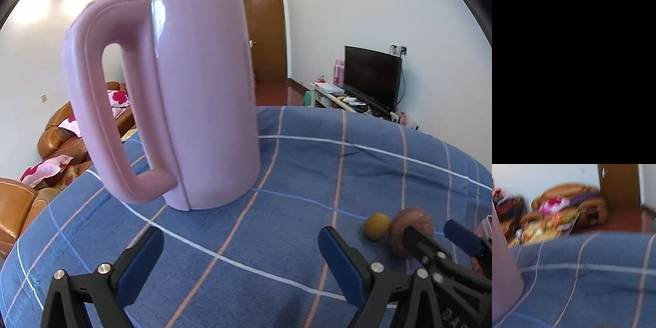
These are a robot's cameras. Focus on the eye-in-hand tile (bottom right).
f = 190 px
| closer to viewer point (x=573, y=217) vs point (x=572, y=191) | point (x=573, y=217) |
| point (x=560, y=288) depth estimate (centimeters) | 25.6 |
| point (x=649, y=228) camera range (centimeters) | 281.4 |
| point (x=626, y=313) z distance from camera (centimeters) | 18.4 |
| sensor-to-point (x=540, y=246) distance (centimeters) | 32.4 |
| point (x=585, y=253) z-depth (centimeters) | 25.2 |
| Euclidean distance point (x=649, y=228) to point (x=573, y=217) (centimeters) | 133.2 |
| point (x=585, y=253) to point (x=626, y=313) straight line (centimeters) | 10.0 |
